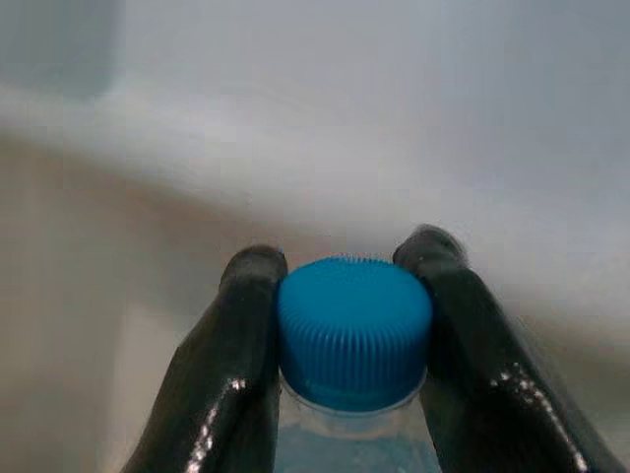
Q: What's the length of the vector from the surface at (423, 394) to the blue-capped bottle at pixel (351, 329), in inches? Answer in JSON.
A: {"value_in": 1.0}
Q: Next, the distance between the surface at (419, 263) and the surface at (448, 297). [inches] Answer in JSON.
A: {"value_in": 0.5}
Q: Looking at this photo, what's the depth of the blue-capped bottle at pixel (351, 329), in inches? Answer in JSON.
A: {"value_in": 2.6}
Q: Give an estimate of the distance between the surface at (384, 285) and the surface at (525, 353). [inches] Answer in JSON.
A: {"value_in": 1.0}
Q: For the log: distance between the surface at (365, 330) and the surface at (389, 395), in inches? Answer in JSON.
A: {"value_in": 0.5}
